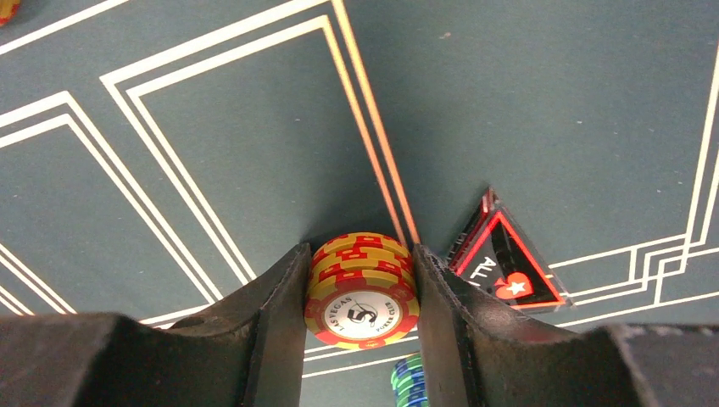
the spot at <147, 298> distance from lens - 0.165 meters
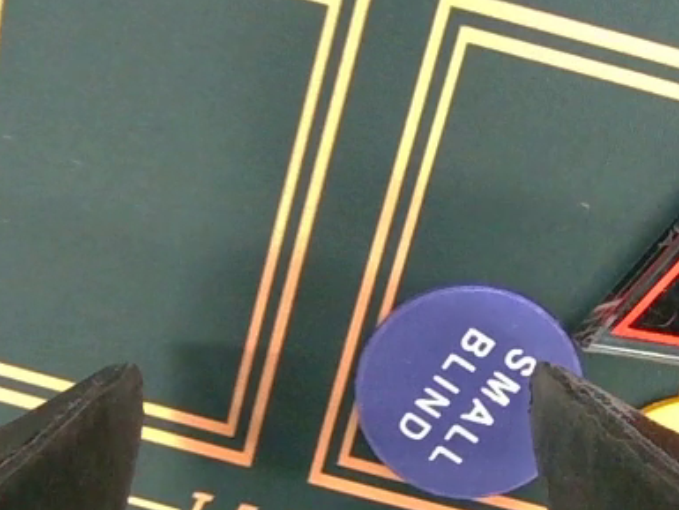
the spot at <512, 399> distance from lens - 0.160 meters
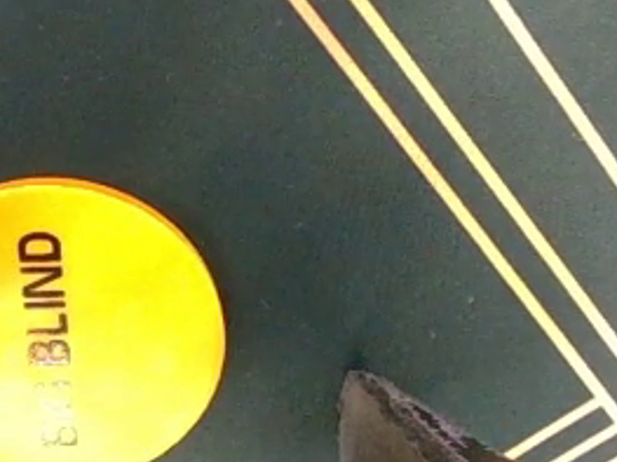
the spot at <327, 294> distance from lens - 0.145 meters
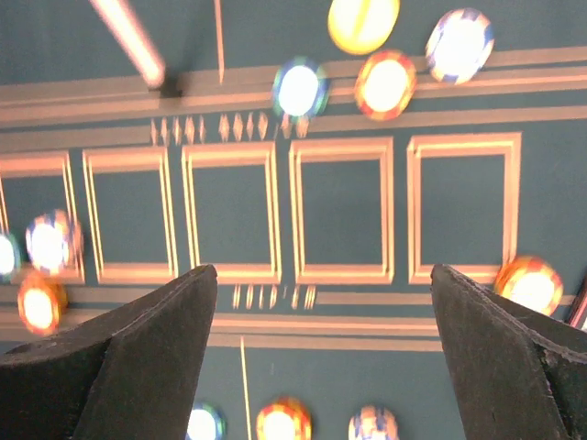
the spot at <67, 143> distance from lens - 0.357 meters
